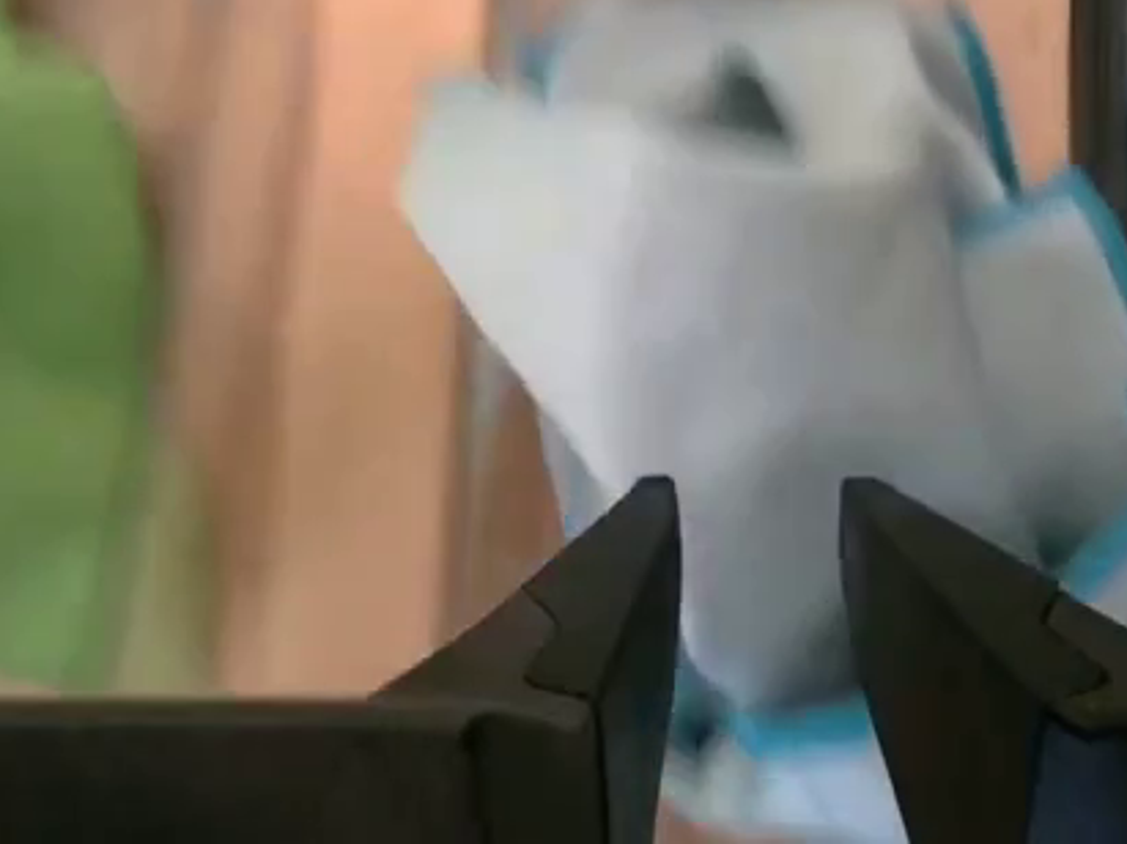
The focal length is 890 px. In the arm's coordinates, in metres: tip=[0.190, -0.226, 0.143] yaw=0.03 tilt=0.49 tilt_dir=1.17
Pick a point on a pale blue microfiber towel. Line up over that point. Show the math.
Pale blue microfiber towel: at (758, 324)
Going straight down, the gripper lands at: (710, 501)
Gap right in the picture ~ 0.006 m
Gap up in the picture ~ 0.026 m
Picture right, in the arm's axes = (cos(yaw), sin(yaw)) = (cos(0.03), sin(0.03)) = (1.000, 0.030)
Picture up, in the arm's axes = (-sin(yaw), cos(yaw)) = (-0.030, 1.000)
Move = gap right * picture right + gap up * picture up = 0.006 * (1.000, 0.030) + 0.026 * (-0.030, 1.000) = (0.005, 0.026) m
Target = tip + move = (0.190, -0.226) + (0.005, 0.026) = (0.195, -0.200) m
Length of the move = sqrt(0.005**2 + 0.026**2) = 0.026 m
Lined up already (within 0.02 m)? 0.026 >= 0.02, so no
